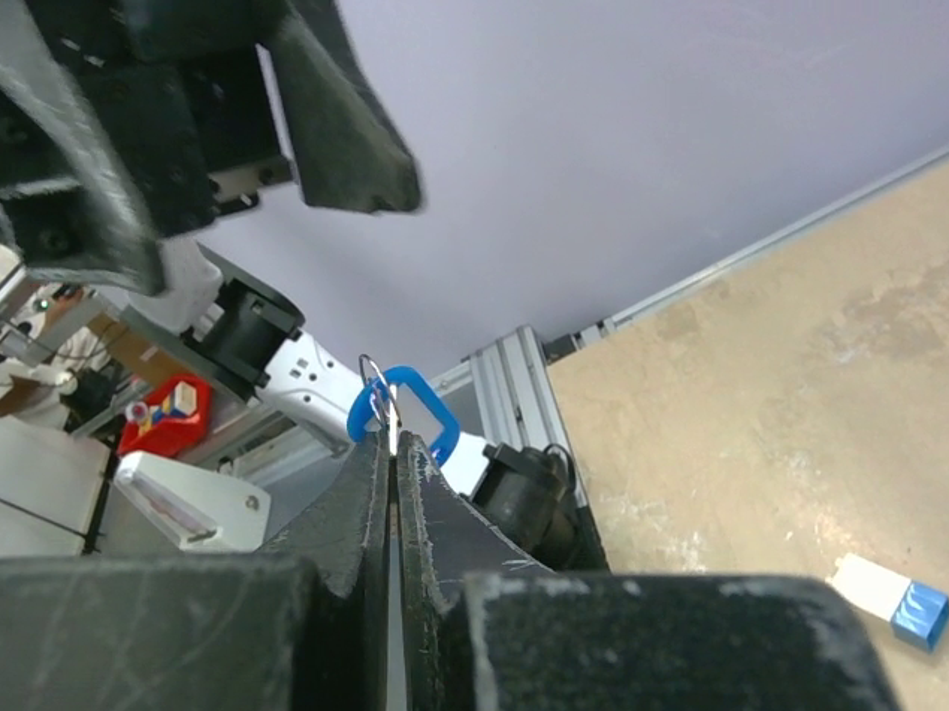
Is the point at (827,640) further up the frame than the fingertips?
No

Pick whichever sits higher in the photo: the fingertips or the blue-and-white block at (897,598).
The fingertips

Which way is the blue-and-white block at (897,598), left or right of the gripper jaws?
Right

